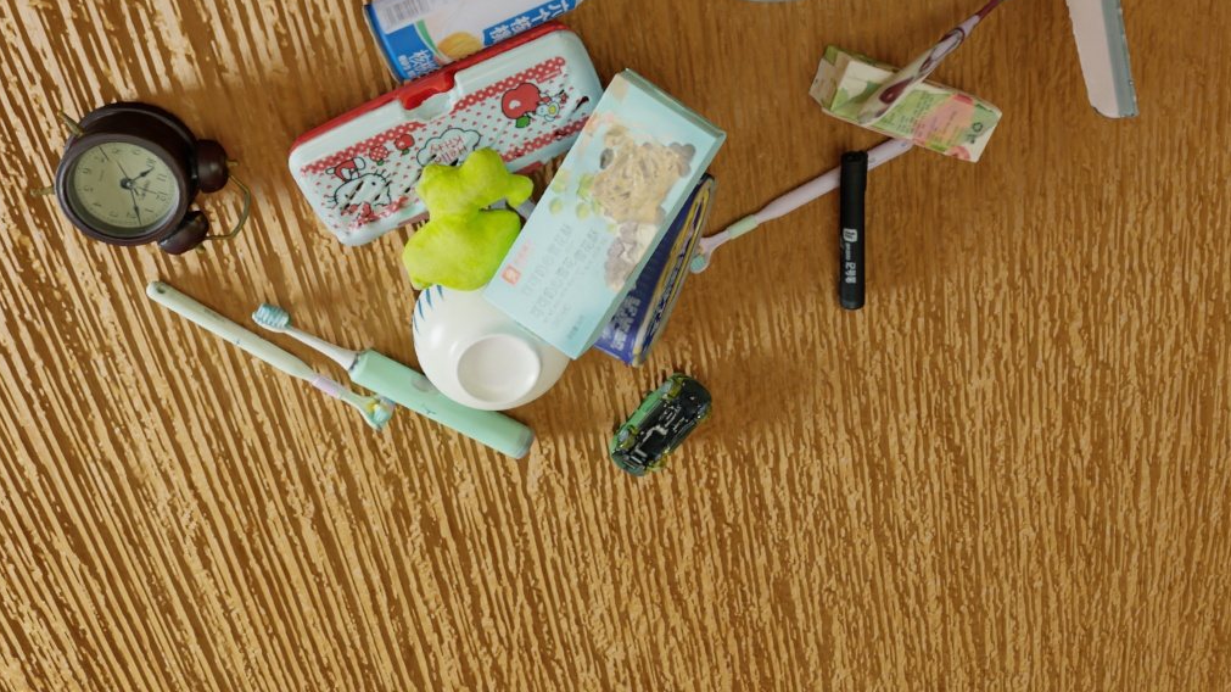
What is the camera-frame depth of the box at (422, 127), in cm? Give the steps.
Opposite edges: (305, 198), (596, 72)
Actual size across the view ≈ 20.4 cm
Size in pixels = √((596 - 305)² + (198 - 72)²) = 317 px
Focal length ≈ 1120 px
Depth = focal length × actual size / size in pixels = 1120 × 20.4 / 317 = 72.1 cm
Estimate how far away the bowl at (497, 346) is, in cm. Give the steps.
Opposite edges: (419, 293), (547, 391)
Actual size across the view ≈ 11.3 cm
Size in pixels = √((547 - 419)² + (391 - 293)²) = 161 px
Depth = focal length × actual size / size in pixels = 1120 × 11.3 / 161 = 78.6 cm
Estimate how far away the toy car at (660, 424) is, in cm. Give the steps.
Opposite edges: (699, 382), (619, 468)
Actual size across the view ≈ 9.1 cm
Size in pixels = √((699 - 619)² + (468 - 382)²) = 117 px
Depth = focal length × actual size / size in pixels = 1120 × 9.1 / 117 = 87.1 cm
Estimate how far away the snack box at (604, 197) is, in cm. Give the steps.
Opposite edges: (676, 100), (532, 334)
Actual size across the view ≈ 17.4 cm
Size in pixels = √((676 - 532)² + (334 - 100)²) = 275 px
Depth = focal length × actual size / size in pixels = 1120 × 17.4 / 275 = 70.9 cm
